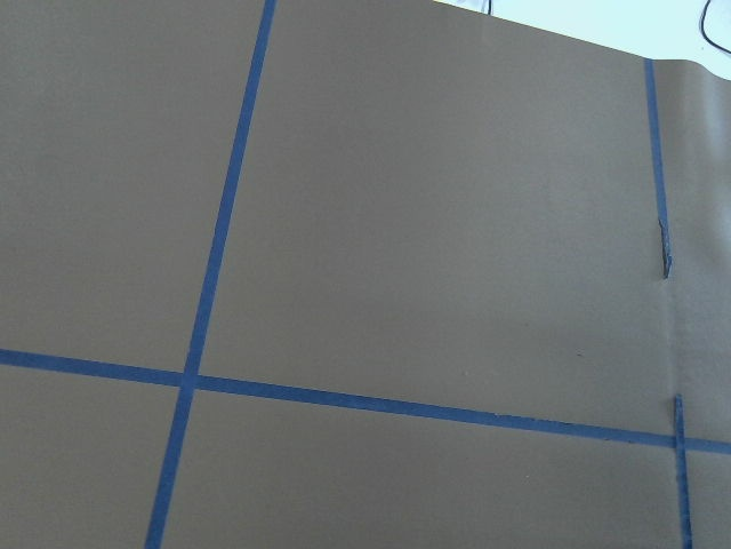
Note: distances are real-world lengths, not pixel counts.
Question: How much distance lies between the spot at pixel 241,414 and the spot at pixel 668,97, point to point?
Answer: About 21 in.

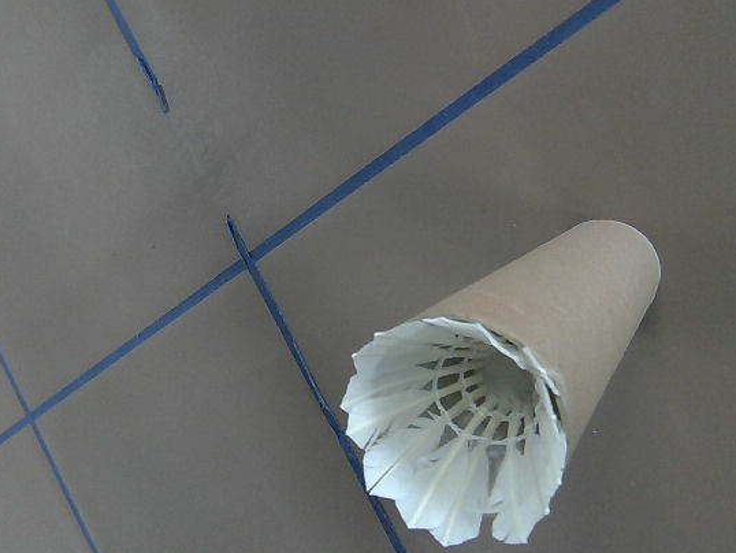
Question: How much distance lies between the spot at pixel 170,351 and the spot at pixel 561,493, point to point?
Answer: About 14 in.

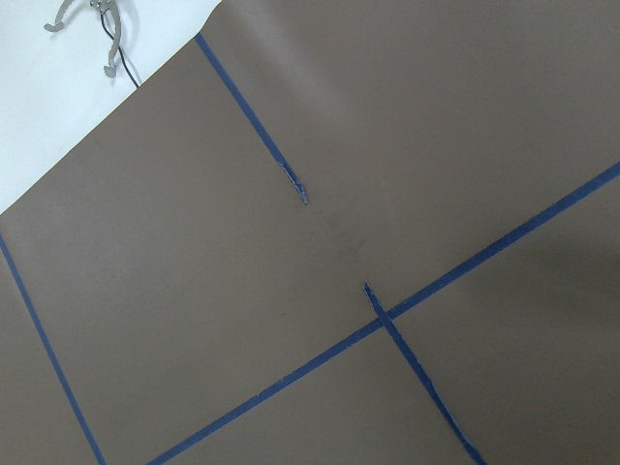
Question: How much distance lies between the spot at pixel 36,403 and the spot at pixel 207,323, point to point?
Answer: About 11 in.

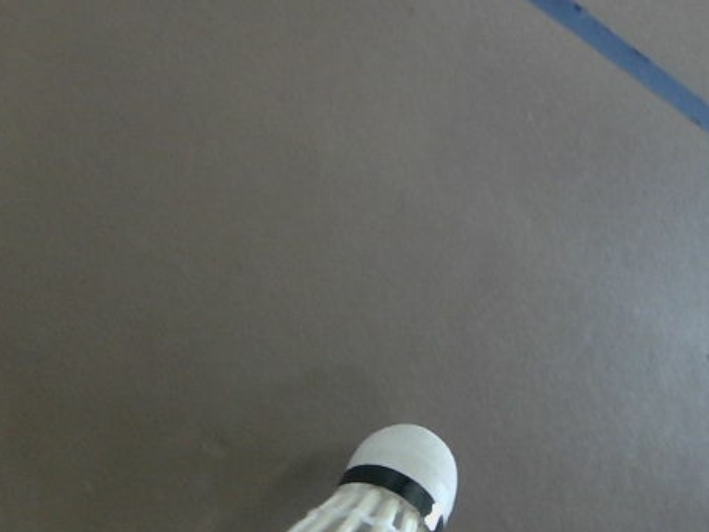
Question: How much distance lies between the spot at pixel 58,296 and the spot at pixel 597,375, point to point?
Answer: About 7 in.

